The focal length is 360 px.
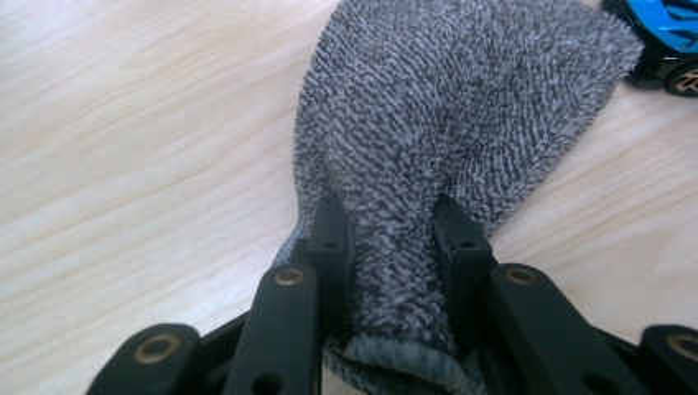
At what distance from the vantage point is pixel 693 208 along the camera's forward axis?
125 mm

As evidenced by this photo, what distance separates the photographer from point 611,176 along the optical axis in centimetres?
13.0

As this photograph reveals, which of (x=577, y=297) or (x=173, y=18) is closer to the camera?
(x=577, y=297)

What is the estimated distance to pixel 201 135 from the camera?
144mm

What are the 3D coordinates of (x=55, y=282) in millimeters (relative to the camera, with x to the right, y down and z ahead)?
(-108, 31, 130)

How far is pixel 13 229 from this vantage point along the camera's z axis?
0.14 meters

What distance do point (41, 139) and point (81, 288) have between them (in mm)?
68

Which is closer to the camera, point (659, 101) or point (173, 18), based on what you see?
point (659, 101)

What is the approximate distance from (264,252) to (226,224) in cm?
1.8

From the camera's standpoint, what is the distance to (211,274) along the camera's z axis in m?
0.13

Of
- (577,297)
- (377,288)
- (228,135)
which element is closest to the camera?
(377,288)

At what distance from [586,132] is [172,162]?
0.531 ft

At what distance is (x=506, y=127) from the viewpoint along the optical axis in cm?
9.1

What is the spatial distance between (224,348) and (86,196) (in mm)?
113

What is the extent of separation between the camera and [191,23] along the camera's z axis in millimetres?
161

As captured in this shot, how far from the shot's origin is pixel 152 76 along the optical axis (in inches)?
6.06

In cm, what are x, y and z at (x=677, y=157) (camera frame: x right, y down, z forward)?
(12.1, -1.5, 13.1)
